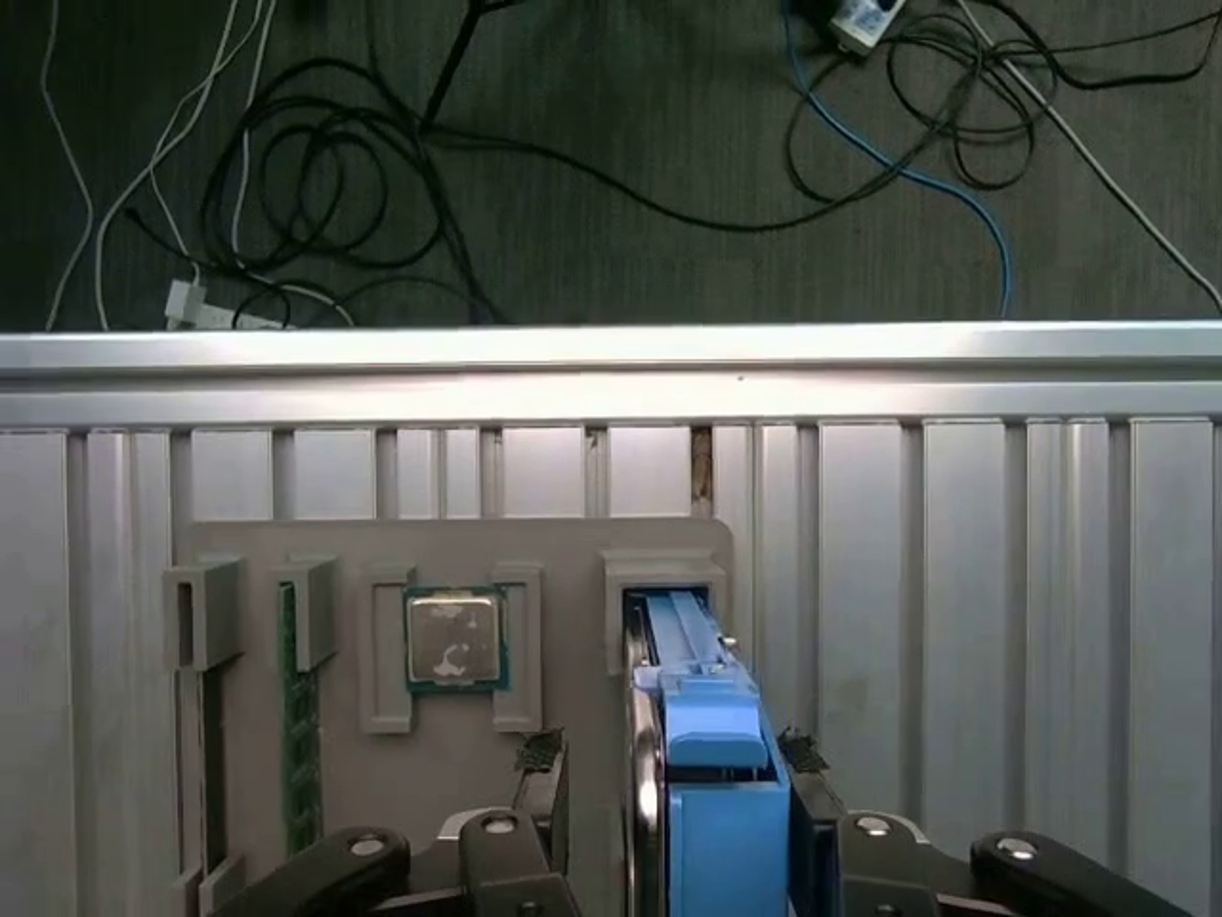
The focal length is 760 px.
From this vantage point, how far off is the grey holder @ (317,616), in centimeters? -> 26.3cm
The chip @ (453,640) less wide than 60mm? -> Yes
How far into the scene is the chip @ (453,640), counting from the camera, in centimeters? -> 26.7cm
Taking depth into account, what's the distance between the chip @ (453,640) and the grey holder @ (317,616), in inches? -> 1.9in
